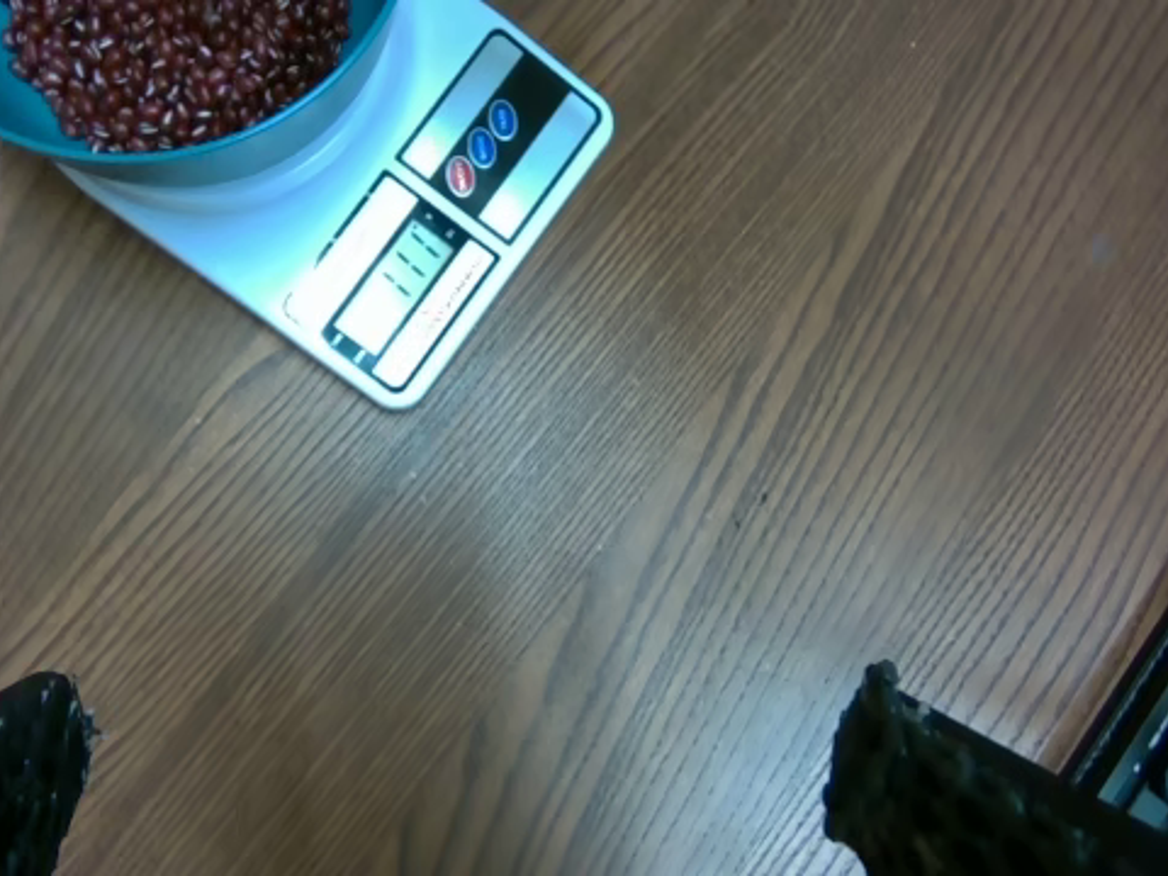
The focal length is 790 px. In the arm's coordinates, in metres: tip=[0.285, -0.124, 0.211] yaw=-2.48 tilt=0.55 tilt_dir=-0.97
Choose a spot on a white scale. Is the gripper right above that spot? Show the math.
White scale: at (363, 244)
Where the gripper would land: (448, 577)
Offset right in the picture ≈ -0.034 m
Offset up in the picture ≈ 0.125 m
Picture right, in the arm's axes = (cos(yaw), sin(yaw)) = (cos(-2.48), sin(-2.48)) = (-0.789, -0.614)
Picture up, in the arm's axes = (-sin(yaw), cos(yaw)) = (0.614, -0.789)
Move = offset right · picture right + offset up · picture up = -0.034 · (-0.789, -0.614) + 0.125 · (0.614, -0.789) = (0.104, -0.078) m
New position = tip + move = (0.285, -0.124) + (0.104, -0.078) = (0.389, -0.202) m
Distance to move = √(0.104² + (-0.078)²) = 0.130 m
Lined up (within 0.02 m)? 0.130 ≥ 0.02, so no
